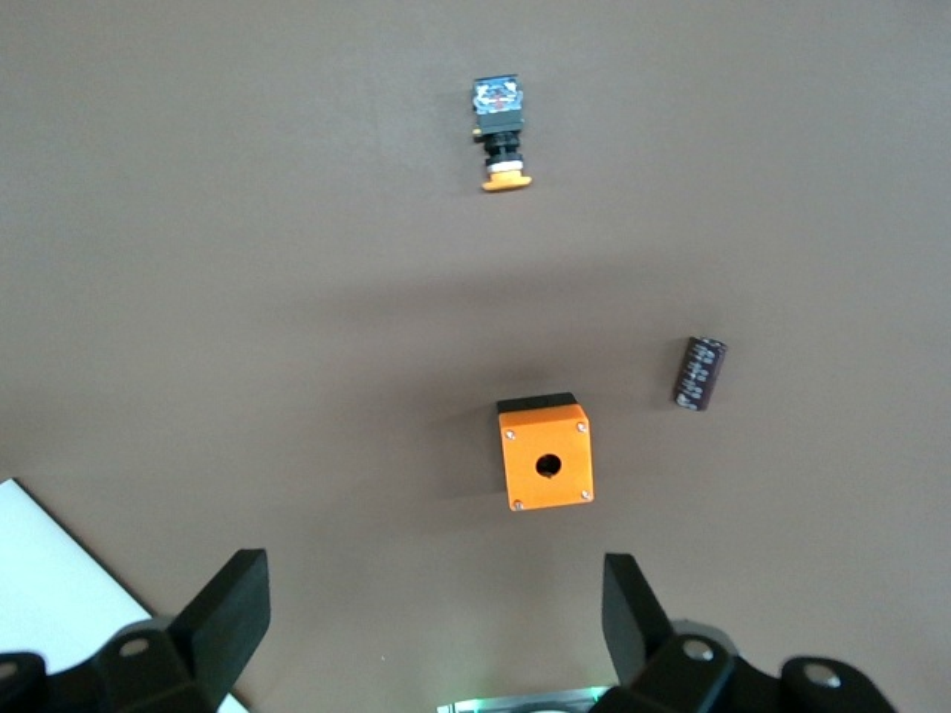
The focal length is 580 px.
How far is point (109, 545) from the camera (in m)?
0.56
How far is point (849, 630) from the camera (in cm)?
62.3
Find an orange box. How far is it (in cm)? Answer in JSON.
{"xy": [543, 430], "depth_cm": 47.0}
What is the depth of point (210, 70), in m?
0.44
